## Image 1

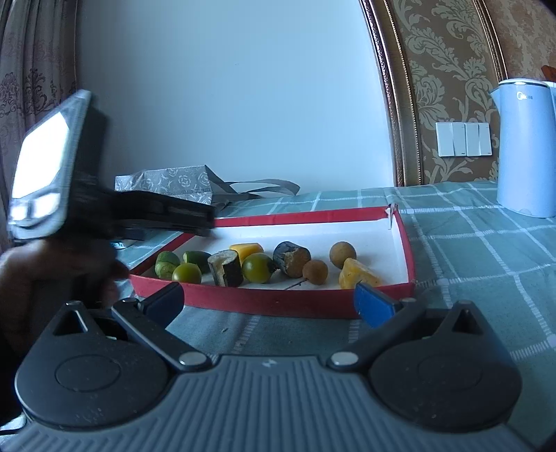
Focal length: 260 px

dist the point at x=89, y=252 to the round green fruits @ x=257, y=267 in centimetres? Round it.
Approximately 17 centimeters.
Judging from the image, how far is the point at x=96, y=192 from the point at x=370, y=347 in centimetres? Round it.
Approximately 17 centimeters.
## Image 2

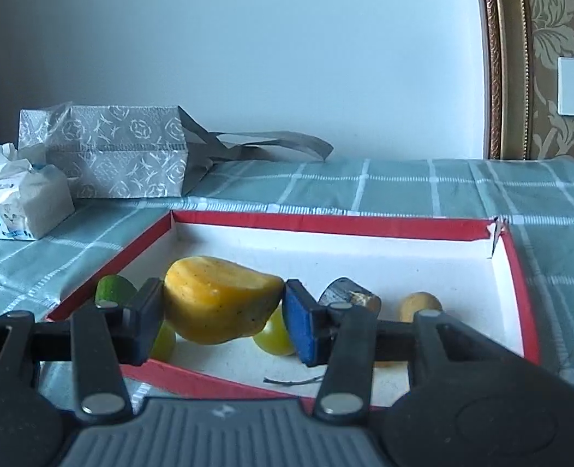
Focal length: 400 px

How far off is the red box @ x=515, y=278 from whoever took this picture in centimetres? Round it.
Approximately 26 centimeters.
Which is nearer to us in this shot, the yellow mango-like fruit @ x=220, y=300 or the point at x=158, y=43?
The yellow mango-like fruit @ x=220, y=300.
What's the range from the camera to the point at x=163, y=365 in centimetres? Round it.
Approximately 22 centimeters.
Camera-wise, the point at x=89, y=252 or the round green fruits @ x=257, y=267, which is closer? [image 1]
The point at x=89, y=252.
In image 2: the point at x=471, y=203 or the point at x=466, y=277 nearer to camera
The point at x=466, y=277.
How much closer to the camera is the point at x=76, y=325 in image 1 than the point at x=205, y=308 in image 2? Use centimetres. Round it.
6 centimeters.
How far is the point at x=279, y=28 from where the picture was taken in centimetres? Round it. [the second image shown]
Approximately 66 centimeters.
